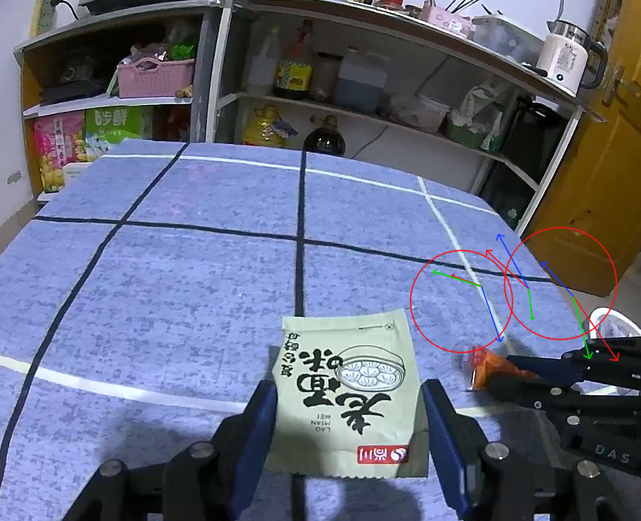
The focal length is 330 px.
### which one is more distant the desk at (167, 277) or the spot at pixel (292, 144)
spot at pixel (292, 144)

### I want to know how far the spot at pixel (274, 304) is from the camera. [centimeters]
20.9

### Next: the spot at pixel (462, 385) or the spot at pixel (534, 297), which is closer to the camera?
spot at pixel (462, 385)

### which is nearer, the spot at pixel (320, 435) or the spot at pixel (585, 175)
spot at pixel (320, 435)

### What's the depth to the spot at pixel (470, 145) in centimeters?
103.3

